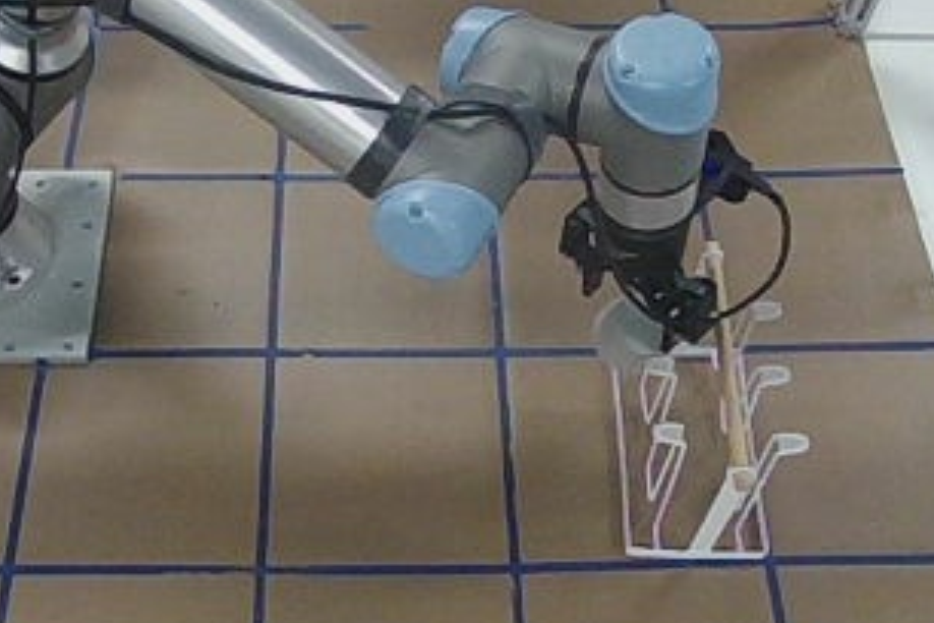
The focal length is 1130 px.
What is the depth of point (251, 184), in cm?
129.4
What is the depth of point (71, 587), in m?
1.055
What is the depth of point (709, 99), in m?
0.758
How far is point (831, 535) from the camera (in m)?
1.071
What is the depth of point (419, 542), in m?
1.072
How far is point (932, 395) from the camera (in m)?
1.147
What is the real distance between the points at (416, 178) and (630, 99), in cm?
15.6
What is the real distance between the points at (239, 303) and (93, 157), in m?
0.277
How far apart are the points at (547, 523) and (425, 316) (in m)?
0.267
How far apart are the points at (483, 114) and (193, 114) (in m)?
0.676
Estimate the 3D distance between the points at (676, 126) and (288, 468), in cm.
52.1
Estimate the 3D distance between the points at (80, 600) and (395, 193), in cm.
53.4
